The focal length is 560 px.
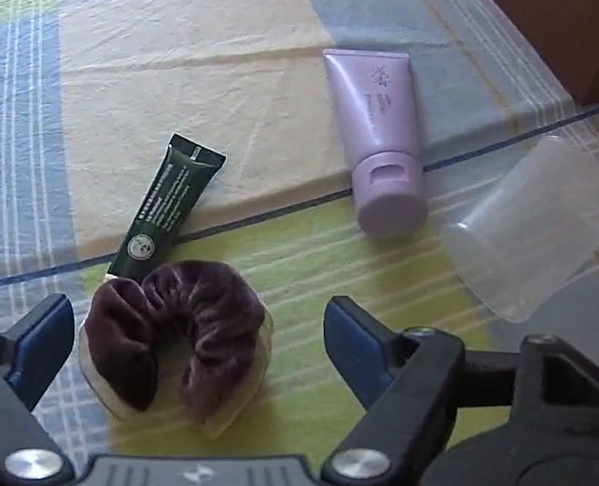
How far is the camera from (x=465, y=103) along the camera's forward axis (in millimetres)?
270

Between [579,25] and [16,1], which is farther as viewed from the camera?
[16,1]

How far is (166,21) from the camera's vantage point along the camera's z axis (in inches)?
11.30

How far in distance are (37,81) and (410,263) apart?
20.7cm

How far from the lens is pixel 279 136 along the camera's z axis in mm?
253

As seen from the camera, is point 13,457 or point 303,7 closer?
point 13,457

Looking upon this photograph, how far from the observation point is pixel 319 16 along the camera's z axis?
0.29m

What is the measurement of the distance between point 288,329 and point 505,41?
0.21 meters

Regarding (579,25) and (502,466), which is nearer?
(502,466)

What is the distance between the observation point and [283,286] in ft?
0.72

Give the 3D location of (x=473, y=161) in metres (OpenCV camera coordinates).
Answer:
(0.084, -0.037, 0.255)

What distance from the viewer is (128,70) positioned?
0.876 feet

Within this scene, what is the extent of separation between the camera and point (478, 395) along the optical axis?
0.10 meters

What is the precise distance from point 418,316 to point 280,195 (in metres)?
0.08

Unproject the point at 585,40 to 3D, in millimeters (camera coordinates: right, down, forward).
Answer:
(154, -97, 250)

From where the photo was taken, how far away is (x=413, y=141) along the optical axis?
8.90 inches

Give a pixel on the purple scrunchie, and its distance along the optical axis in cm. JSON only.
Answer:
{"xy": [173, 332], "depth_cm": 18.3}

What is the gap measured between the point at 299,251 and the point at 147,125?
0.10m
